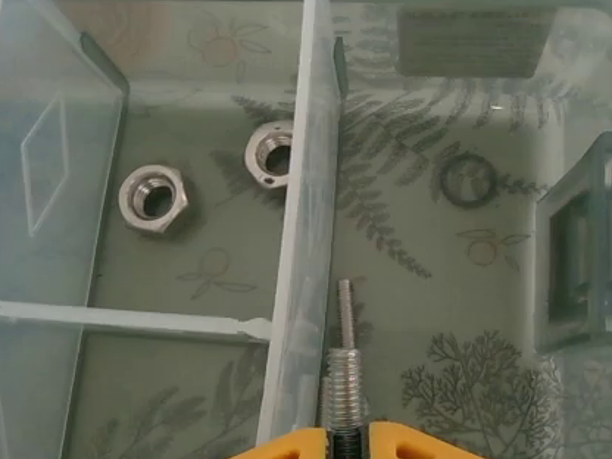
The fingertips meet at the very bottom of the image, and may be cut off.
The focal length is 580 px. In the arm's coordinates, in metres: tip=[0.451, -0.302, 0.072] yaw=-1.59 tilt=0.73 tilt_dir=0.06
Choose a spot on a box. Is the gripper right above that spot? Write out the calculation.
Box: at (578, 109)
Spot straight below the gripper: (348, 457)
Gap right in the picture: about 0.056 m
Gap up in the picture: about 0.078 m
Picture right, in the arm's axes = (cos(yaw), sin(yaw)) = (cos(-1.59), sin(-1.59)) = (-0.019, -1.000)
Picture up, in the arm's axes = (-sin(yaw), cos(yaw)) = (1.000, -0.019)
Move = gap right * picture right + gap up * picture up = 0.056 * (-0.019, -1.000) + 0.078 * (1.000, -0.019) = (0.077, -0.057) m
Goal = tip + move = (0.451, -0.302) + (0.077, -0.057) = (0.528, -0.359) m
Length of the move = sqrt(0.077^2 + (-0.057)^2) = 0.096 m
Lined up (within 0.02 m)? 0.096 >= 0.02, so no
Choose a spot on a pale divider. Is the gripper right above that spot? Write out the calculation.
Pale divider: at (309, 153)
Spot straight below the gripper: (348, 457)
Gap right in the picture: about -0.007 m
Gap up in the picture: about 0.056 m
Picture right, in the arm's axes = (cos(yaw), sin(yaw)) = (cos(-1.59), sin(-1.59)) = (-0.019, -1.000)
Picture up, in the arm's axes = (-sin(yaw), cos(yaw)) = (1.000, -0.019)
Move = gap right * picture right + gap up * picture up = -0.007 * (-0.019, -1.000) + 0.056 * (1.000, -0.019) = (0.056, 0.006) m
Goal = tip + move = (0.451, -0.302) + (0.056, 0.006) = (0.507, -0.296) m
Length of the move = sqrt(0.056^2 + 0.006^2) = 0.056 m
Lined up (within 0.02 m)? 0.056 >= 0.02, so no
